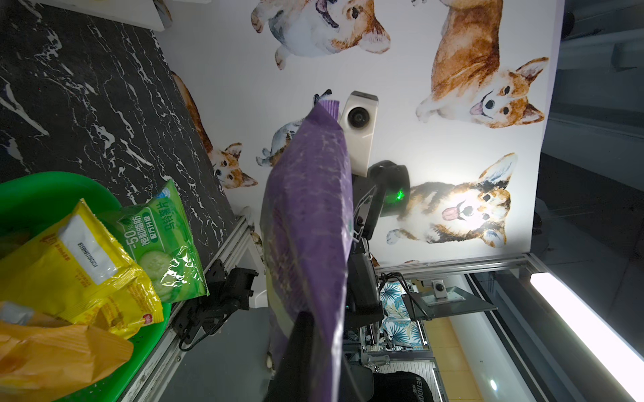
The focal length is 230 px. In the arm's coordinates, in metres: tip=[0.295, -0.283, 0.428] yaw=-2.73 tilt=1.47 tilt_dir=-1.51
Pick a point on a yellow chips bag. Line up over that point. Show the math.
Yellow chips bag: pixel (72, 275)
Where the gripper would land: (277, 326)
Offset right in the picture ≈ 0.027 m (measured parallel to the ground, though from here the point appears left of the landing spot)
Offset up in the picture ≈ 0.062 m
Picture right, in the arm's axes = (cos(yaw), sin(yaw)) = (cos(-2.73), sin(-2.73)) = (-0.916, -0.400)
Picture up, in the arm's axes = (-sin(yaw), cos(yaw)) = (0.400, -0.916)
Move = offset right · picture right + offset up · picture up = 0.027 · (-0.916, -0.400) + 0.062 · (0.400, -0.916) = (0.000, -0.068) m
New position = tip + move = (0.295, -0.283) + (0.000, -0.068) = (0.295, -0.351) m
Length of the move = √(0.000² + (-0.068)²) = 0.068 m
Lined up already (within 0.02 m)? 0.068 ≥ 0.02, so no
